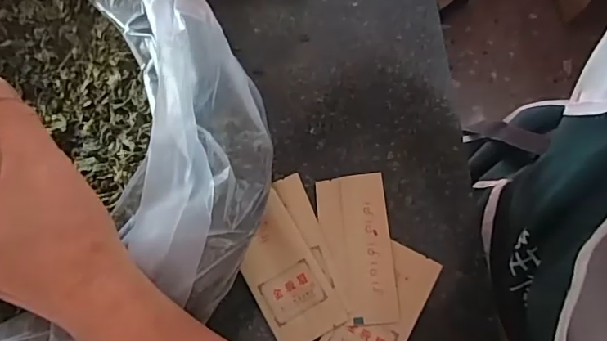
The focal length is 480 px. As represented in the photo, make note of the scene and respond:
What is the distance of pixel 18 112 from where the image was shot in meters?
0.220

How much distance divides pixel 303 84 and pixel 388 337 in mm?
222

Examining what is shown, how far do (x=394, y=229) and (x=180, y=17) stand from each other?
223 mm

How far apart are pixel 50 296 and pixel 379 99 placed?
30.1 cm

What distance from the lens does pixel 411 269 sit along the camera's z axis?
0.351m

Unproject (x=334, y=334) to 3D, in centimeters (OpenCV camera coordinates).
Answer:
(2.2, 11.6, 34.2)

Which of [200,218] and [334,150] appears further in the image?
[334,150]

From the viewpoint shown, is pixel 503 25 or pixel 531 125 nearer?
pixel 531 125

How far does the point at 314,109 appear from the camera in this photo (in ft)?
1.376

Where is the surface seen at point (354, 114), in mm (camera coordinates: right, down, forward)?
(44, -48, 416)

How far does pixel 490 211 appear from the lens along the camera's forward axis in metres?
0.409

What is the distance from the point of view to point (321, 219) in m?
0.364

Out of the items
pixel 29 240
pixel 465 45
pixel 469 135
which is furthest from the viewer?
pixel 465 45

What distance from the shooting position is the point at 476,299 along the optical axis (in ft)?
1.166

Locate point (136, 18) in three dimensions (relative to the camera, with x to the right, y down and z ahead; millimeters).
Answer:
(-101, -92, 289)

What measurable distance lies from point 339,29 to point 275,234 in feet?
0.694

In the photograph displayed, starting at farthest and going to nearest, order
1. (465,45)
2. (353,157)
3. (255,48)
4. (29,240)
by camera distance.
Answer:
(465,45), (255,48), (353,157), (29,240)

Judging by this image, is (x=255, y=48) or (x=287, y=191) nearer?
(x=287, y=191)

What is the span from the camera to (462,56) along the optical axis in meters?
1.370

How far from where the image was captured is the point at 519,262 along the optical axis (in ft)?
1.023

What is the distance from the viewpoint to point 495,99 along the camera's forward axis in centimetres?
129.0

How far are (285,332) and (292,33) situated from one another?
26.7 cm

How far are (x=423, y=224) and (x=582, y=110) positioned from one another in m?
0.139
